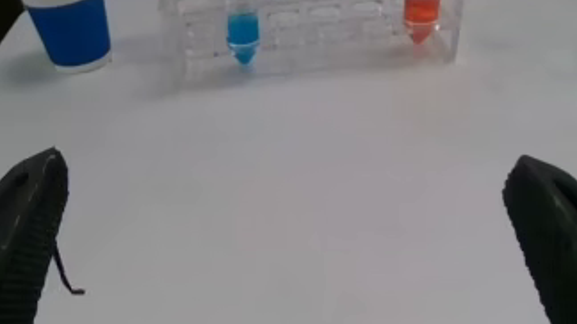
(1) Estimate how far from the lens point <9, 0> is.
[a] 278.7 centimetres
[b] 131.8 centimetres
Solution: a
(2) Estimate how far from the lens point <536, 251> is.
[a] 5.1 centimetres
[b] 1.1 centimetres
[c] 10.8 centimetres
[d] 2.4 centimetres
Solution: c
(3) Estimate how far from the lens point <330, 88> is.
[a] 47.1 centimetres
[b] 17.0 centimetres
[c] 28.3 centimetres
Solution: a
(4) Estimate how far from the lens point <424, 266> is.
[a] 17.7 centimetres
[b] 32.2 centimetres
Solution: b
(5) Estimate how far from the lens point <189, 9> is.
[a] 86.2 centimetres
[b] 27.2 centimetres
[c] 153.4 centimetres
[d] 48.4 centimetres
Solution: d
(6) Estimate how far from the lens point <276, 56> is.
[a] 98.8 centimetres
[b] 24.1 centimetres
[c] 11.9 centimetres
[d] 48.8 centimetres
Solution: d
